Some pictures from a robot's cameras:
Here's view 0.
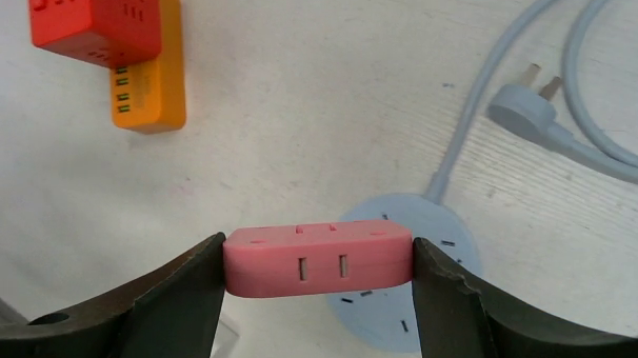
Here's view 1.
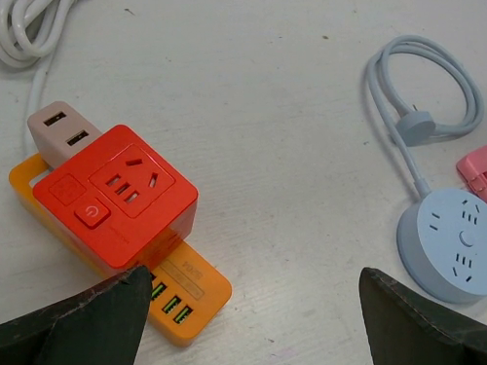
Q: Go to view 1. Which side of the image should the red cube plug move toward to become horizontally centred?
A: right
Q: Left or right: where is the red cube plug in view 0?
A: left
